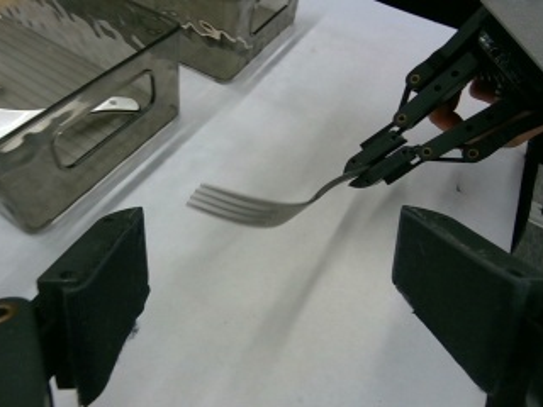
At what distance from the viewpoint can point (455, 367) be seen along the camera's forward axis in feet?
0.720

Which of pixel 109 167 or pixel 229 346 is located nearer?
pixel 229 346

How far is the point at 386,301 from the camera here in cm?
23.6

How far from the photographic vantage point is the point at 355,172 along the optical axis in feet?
0.768

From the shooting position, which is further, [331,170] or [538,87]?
[331,170]

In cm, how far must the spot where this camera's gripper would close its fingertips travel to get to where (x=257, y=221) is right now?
14.0

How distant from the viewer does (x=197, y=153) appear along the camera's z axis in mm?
280

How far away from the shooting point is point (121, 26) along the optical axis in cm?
26.8

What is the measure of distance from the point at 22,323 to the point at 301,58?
14.45 inches

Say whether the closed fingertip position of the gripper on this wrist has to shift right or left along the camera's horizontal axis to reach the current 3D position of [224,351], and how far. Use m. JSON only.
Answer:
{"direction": "left", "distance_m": 0.026}

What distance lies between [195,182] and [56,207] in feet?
0.303

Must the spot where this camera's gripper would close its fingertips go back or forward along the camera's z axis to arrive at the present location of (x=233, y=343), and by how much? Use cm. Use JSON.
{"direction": "forward", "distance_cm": 9.0}

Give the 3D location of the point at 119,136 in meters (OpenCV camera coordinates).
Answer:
(-0.102, -0.045, 0.239)

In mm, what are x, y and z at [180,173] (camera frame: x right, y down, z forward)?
(-67, -22, 265)

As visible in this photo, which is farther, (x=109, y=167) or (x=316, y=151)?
(x=316, y=151)

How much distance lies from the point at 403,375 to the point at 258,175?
15.8 centimetres

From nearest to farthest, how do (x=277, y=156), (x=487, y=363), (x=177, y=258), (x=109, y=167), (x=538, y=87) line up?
(x=487, y=363), (x=538, y=87), (x=177, y=258), (x=109, y=167), (x=277, y=156)

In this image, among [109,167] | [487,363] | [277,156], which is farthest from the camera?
[277,156]

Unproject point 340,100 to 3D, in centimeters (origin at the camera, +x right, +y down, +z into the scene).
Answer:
(6.3, -9.5, 34.6)

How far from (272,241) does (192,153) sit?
0.094 meters

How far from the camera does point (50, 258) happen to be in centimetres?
21.1

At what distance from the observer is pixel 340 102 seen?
0.344 meters

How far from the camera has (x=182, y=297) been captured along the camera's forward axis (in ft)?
0.699

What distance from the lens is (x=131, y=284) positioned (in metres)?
0.086

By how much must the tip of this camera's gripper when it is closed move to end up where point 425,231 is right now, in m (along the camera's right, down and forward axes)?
(0.036, -0.001, -0.023)

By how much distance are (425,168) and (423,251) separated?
24.2cm

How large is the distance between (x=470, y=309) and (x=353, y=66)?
1.140ft
